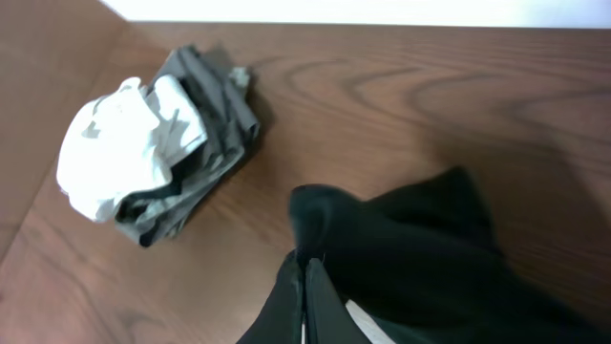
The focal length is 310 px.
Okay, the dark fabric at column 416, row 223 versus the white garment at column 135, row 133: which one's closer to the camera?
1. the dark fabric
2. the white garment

1.

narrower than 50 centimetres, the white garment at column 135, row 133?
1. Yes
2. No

1.

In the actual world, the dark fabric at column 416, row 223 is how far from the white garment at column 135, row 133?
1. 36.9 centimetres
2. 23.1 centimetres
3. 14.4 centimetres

1.

